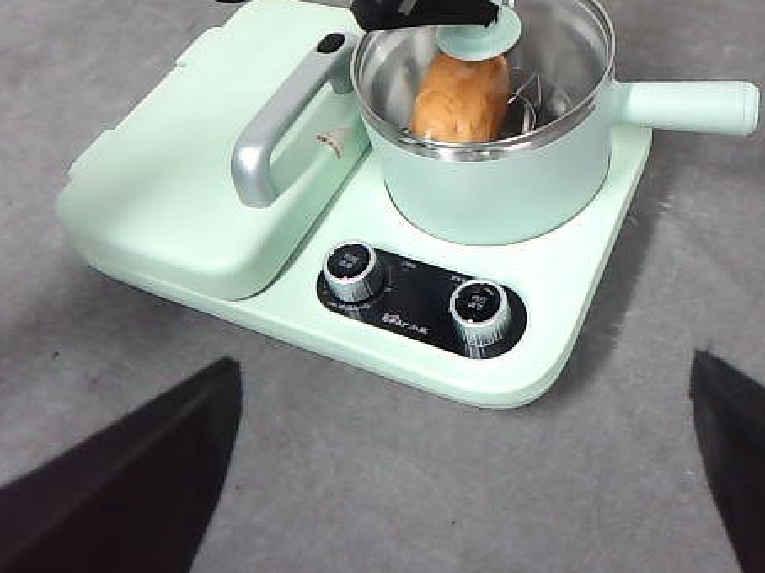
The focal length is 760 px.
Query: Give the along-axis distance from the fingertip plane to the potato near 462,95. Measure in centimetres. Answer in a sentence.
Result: Ignoring sideways offset, the potato near 462,95 is ahead of the fingertips along the gripper's axis by 32.9 centimeters.
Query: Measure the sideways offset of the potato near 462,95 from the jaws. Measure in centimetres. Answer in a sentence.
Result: The lateral move that lines the hand up with the potato near 462,95 is 0.2 centimeters to the left.
